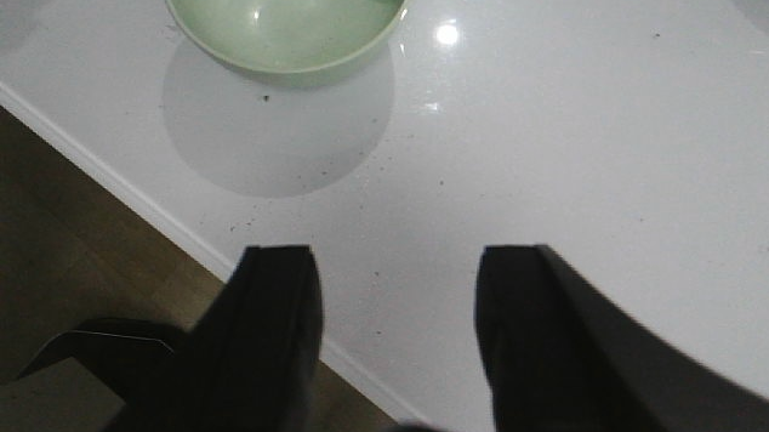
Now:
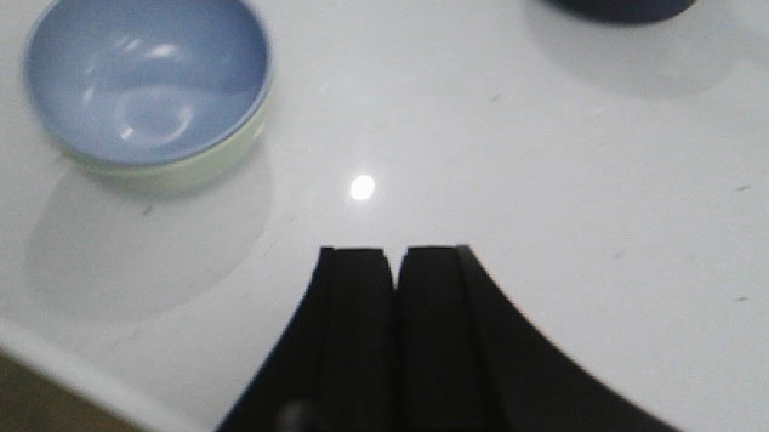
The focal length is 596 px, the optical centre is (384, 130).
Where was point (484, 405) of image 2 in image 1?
on the gripper
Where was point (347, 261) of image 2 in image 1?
on the gripper
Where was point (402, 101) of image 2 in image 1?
[548, 25]
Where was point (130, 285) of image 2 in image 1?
[243, 180]
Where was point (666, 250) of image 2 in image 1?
out of view
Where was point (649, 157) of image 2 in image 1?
out of view
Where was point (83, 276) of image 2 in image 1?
[199, 160]
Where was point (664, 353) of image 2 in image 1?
out of view
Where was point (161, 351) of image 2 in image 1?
hidden
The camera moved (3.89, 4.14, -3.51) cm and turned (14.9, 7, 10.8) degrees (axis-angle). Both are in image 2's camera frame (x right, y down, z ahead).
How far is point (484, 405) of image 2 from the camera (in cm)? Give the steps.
In image 1: it moves with the camera, so can't triangulate
Depth by eye ≈ 7.6 cm
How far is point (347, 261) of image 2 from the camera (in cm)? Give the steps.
In image 1: it moves with the camera, so can't triangulate
Depth by eye ≈ 10.4 cm
